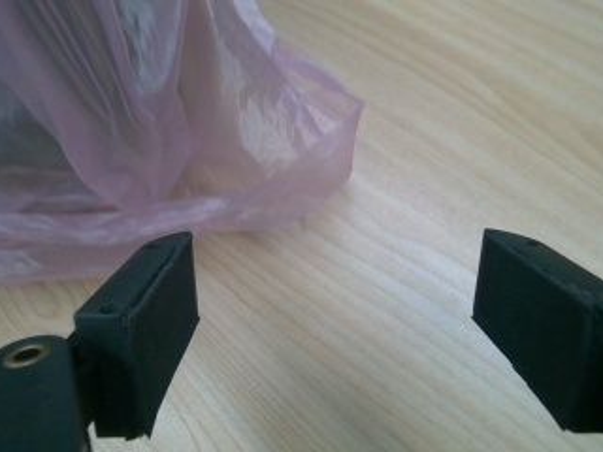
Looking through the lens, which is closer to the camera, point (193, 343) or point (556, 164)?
point (193, 343)

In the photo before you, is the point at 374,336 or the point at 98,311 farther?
the point at 374,336

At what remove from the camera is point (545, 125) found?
0.216m

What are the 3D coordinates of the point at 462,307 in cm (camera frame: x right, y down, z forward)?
(6.8, 3.5, 17.4)

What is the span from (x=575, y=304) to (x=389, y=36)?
0.730 ft

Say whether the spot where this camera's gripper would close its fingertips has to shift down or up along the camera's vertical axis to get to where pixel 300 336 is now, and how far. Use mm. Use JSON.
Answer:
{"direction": "down", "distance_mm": 39}

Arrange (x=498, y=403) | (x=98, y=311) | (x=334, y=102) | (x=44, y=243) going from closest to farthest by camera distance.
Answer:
(x=98, y=311), (x=498, y=403), (x=44, y=243), (x=334, y=102)

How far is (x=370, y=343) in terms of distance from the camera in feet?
0.551

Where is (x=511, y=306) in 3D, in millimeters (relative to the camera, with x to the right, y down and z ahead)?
(43, 16, 84)

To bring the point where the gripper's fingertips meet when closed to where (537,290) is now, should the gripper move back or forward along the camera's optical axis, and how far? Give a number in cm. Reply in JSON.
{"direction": "back", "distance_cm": 3.6}

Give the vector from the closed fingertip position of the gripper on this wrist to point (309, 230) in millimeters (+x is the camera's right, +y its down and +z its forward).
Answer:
(-5, -4, 79)

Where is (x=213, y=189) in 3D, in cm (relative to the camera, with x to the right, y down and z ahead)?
(-4.4, -1.8, 20.4)

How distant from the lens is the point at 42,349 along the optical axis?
0.062 metres

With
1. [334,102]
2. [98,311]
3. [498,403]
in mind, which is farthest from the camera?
[334,102]

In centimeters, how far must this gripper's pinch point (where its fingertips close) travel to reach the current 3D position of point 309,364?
7.3

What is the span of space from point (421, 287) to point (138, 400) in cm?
13.7

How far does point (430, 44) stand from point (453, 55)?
0.051ft

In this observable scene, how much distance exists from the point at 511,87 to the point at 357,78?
86 mm

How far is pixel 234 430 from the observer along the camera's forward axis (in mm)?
155

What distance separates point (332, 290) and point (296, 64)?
0.138 metres

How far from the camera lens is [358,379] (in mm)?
162

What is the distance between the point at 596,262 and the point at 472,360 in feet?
0.246

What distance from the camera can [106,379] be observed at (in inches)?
2.58

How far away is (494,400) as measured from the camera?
15.7cm

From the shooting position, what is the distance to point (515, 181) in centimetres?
20.1

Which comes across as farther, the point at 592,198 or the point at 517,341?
the point at 592,198

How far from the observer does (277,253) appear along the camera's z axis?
7.36 inches
